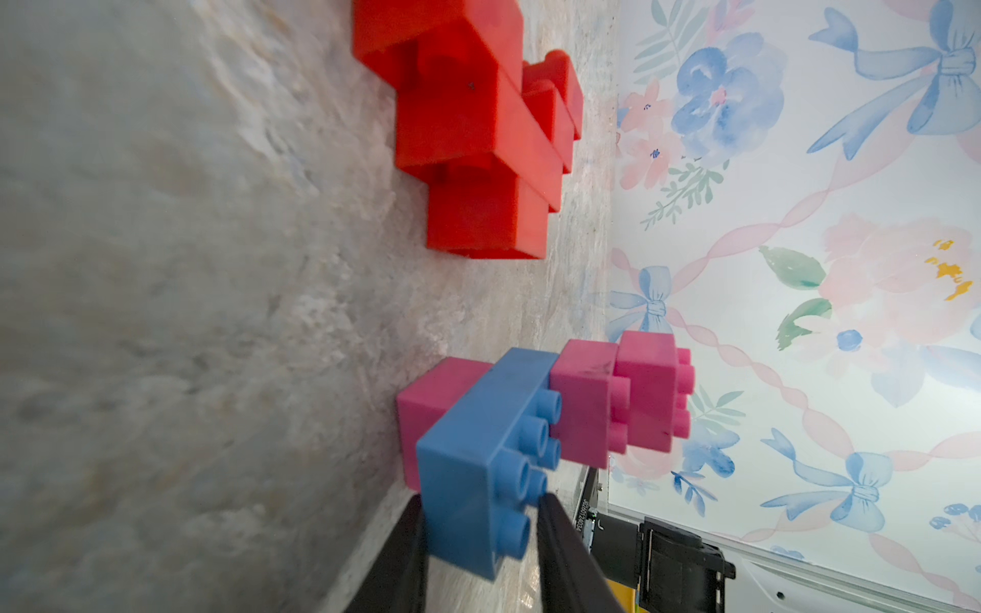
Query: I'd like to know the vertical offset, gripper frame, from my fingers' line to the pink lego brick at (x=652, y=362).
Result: You need 2.3 cm up.
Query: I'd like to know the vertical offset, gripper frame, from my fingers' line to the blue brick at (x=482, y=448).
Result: You need 2.9 cm up.
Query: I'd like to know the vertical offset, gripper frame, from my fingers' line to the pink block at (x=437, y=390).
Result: You need 2.3 cm up.
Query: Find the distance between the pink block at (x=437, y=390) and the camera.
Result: 10.1 cm or so.
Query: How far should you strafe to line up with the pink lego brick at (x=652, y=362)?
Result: Close to 5.5 cm to the right.
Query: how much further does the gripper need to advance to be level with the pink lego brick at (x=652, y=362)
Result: 3.1 cm from the fingertips.
